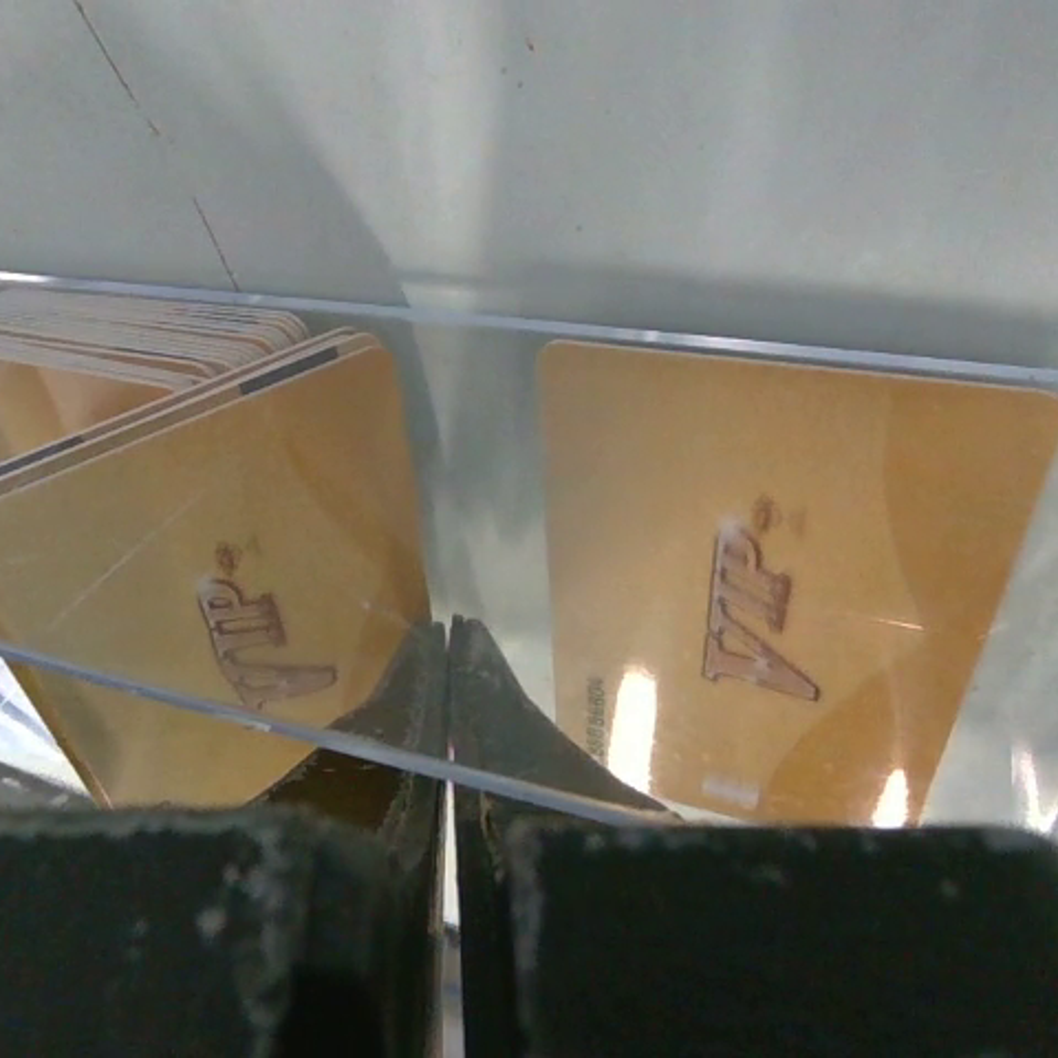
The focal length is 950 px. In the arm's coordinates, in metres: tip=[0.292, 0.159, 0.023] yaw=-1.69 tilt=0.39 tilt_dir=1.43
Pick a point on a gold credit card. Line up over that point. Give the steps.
Gold credit card: pixel (792, 505)
Going straight down, the gripper lands at: (469, 602)
Offset right in the image ≈ 0.040 m
Offset up in the image ≈ 0.042 m
Image right, in the arm's axes = (cos(yaw), sin(yaw)) = (cos(-1.69), sin(-1.69)) = (-0.119, -0.993)
Image up, in the arm's axes = (-sin(yaw), cos(yaw)) = (0.993, -0.119)
Move = offset right * image right + offset up * image up = 0.040 * (-0.119, -0.993) + 0.042 * (0.993, -0.119) = (0.037, -0.045) m
Target = tip + move = (0.292, 0.159) + (0.037, -0.045) = (0.329, 0.114) m
Length of the move = sqrt(0.037^2 + (-0.045)^2) = 0.058 m
Lined up to begin with (within 0.02 m)? 0.058 >= 0.02, so no
